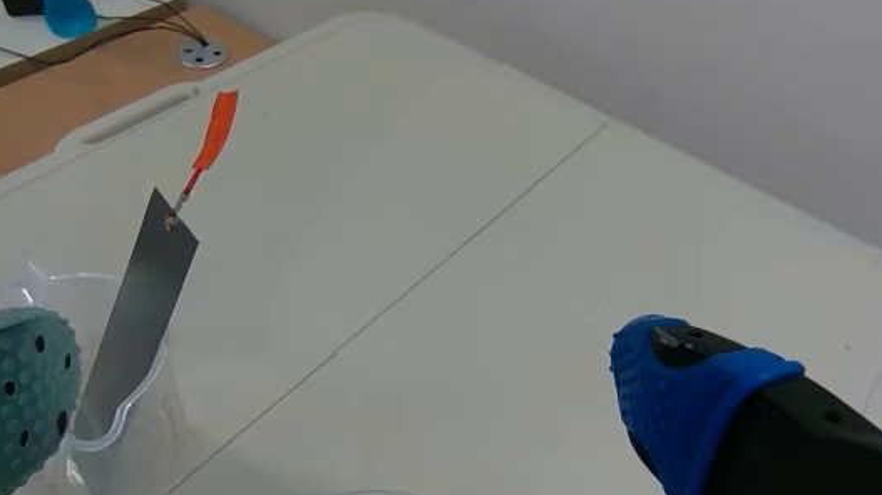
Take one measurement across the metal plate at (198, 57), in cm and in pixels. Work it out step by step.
Actual size ≈ 6.9 cm
Edges: (178, 55), (226, 55)
Size in the image = 226 - 178 = 48 px
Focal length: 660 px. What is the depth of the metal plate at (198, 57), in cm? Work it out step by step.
Depth = focal length · actual size / size in the image = 660 · 6.9 / 48 = 94.9 cm
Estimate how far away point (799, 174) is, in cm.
60.2
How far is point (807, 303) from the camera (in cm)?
44.1
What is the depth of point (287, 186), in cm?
47.3
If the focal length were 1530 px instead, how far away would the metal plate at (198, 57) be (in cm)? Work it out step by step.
Depth = focal length · actual size / size in the image = 1530 · 6.9 / 48 = 219.9 cm
